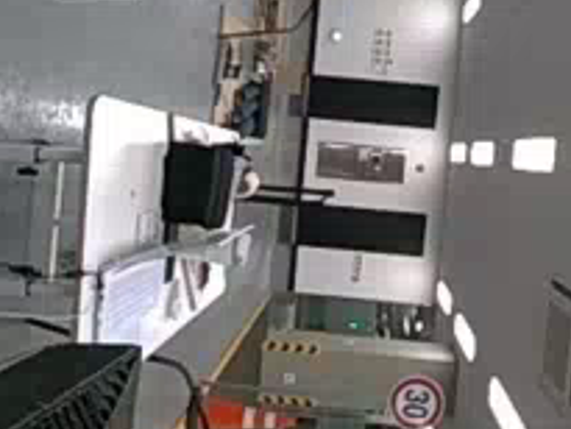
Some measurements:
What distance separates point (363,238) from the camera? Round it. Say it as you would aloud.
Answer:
eight hundred sixty-nine centimetres
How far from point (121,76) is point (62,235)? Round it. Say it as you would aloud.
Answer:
ninety-nine centimetres
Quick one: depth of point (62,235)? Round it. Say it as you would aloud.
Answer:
two hundred thirty-seven centimetres
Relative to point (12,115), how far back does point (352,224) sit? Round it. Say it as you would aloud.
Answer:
six hundred forty-six centimetres
